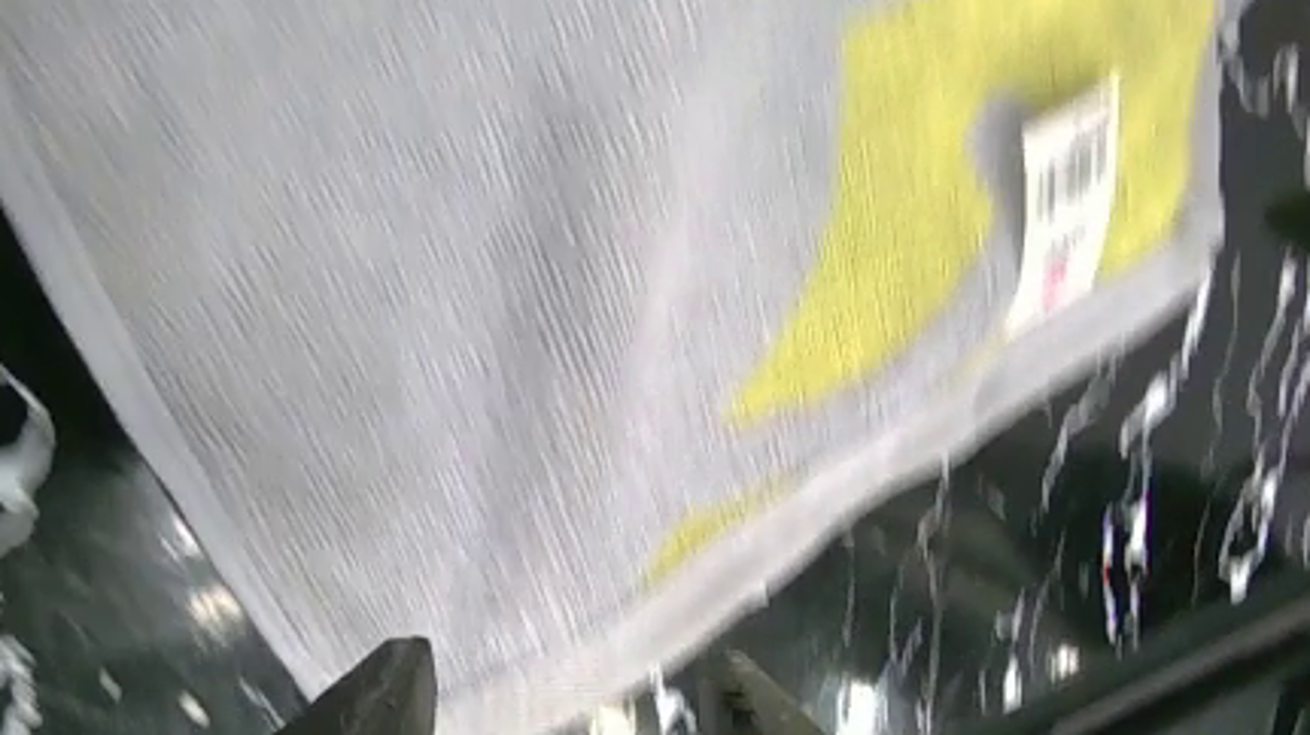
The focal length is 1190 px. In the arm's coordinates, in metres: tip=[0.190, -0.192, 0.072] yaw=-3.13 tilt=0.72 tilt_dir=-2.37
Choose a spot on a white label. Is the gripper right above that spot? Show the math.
White label: pixel (1071, 141)
Where the gripper would land: (360, 509)
Offset right in the image ≈ 0.152 m
Offset up in the image ≈ 0.056 m
Image right, in the arm's axes = (cos(yaw), sin(yaw)) = (cos(-3.13), sin(-3.13)) = (-1.000, -0.012)
Image up, in the arm's axes = (-sin(yaw), cos(yaw)) = (0.012, -1.000)
Move = offset right × image right + offset up × image up = 0.152 × (-1.000, -0.012) + 0.056 × (0.012, -1.000) = (-0.151, -0.058) m
Goal = tip + move = (0.190, -0.192) + (-0.151, -0.058) = (0.039, -0.250) m
Distance to move = √((-0.151)² + (-0.058)²) = 0.162 m
Lined up (within 0.02 m)? 0.162 ≥ 0.02, so no
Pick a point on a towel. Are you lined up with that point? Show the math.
Towel: pixel (503, 171)
Where the gripper would land: (360, 509)
Offset right in the image ≈ 0.027 m
Offset up in the image ≈ 0.055 m
Image right, in the arm's axes = (cos(yaw), sin(yaw)) = (cos(-3.13), sin(-3.13)) = (-1.000, -0.012)
Image up, in the arm's axes = (-sin(yaw), cos(yaw)) = (0.012, -1.000)
Move = offset right × image right + offset up × image up = 0.027 × (-1.000, -0.012) + 0.055 × (0.012, -1.000) = (-0.026, -0.055) m
Goal = tip + move = (0.190, -0.192) + (-0.026, -0.055) = (0.164, -0.247) m
Distance to move = √((-0.026)² + (-0.055)²) = 0.061 m
Lined up (within 0.02 m)? 0.061 ≥ 0.02, so no
